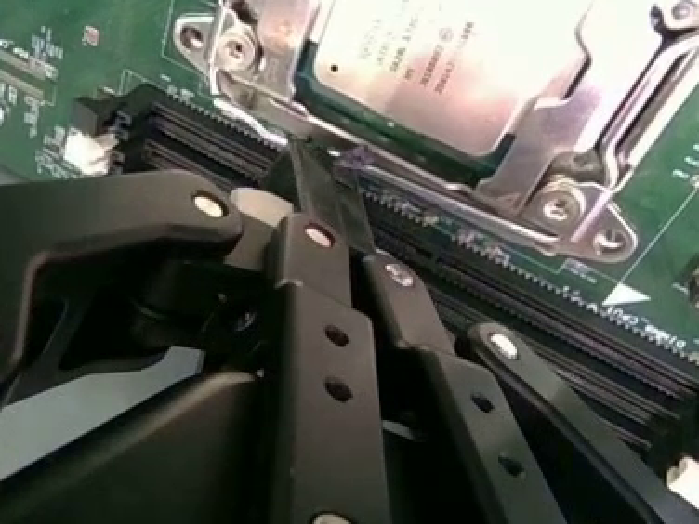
proximity winner the surface at (571,433) vs the surface at (287,207)	surface at (571,433)
estimated depth of the cpu located at (454,2) (mm)	126
camera-to-surface at (39,207) distance (mm)	88
point-to-point distance the cpu located at (454,2)–the surface at (584,183) (mm)	40
